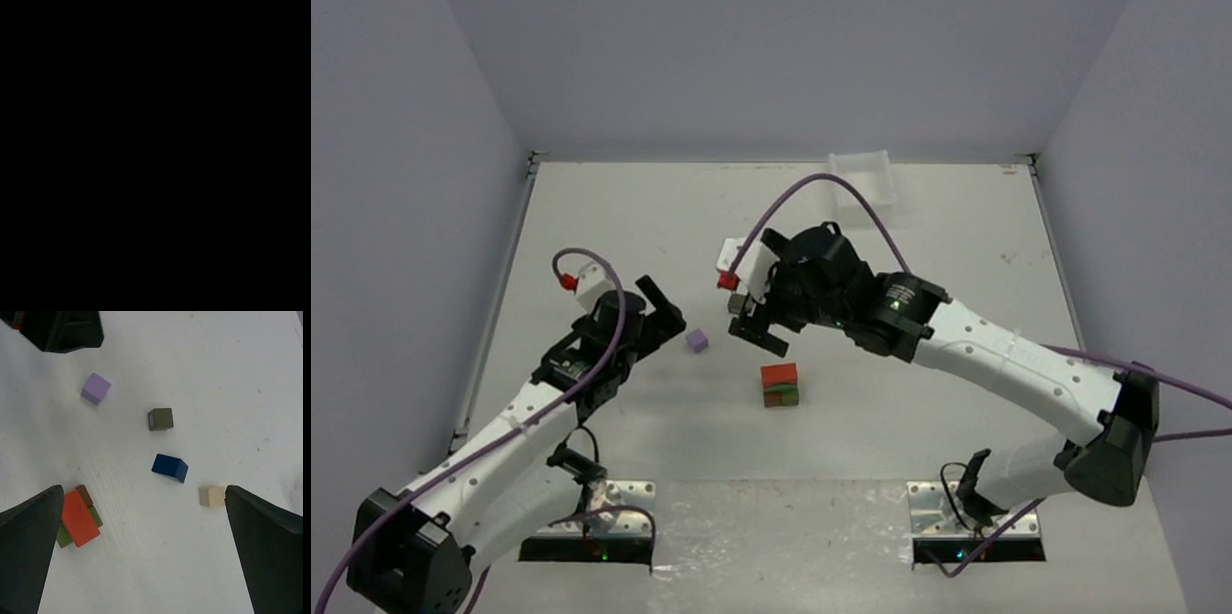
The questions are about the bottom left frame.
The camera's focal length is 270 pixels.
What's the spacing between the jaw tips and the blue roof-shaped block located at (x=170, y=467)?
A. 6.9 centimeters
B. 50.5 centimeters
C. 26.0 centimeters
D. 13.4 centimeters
C
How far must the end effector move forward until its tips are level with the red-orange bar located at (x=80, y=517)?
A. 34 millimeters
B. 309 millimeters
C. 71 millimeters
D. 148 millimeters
C
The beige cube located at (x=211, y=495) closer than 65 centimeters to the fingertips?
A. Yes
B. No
A
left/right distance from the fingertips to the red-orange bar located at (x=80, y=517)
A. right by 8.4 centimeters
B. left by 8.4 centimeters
B
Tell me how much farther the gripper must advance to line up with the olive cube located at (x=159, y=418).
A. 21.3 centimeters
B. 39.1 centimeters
A
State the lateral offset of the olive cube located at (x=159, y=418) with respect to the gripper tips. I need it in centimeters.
right by 1.6 centimeters
